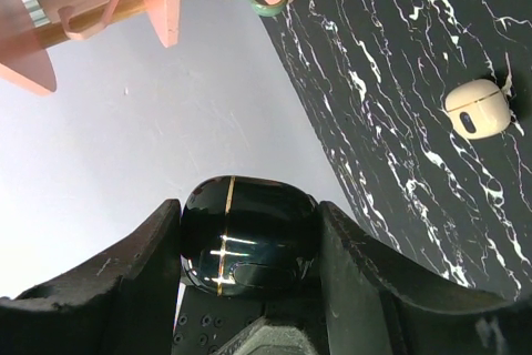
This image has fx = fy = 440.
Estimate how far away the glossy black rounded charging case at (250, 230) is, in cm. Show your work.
Actual span ≈ 3.7 cm
Edges: (250, 179), (250, 295)
Apparent span = 295 - 179 = 116 px
Depth = focal length · actual span / apparent span = 440 · 3.7 / 116 = 14.0 cm
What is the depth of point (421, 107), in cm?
43.3
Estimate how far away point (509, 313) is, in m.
0.040
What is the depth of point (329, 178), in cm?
80.3
